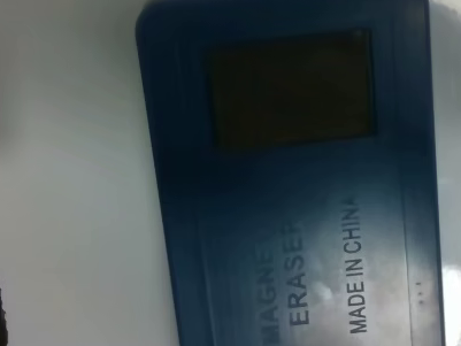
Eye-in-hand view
[request] How far forward, along the gripper's axis, is the teal-blue rectangular board eraser from the tips of the jaws?
[reply] ~0.6 inches
[request] Homework: in the wrist camera image, how far above or below the gripper axis is the teal-blue rectangular board eraser?
[reply] Up 0.5 inches
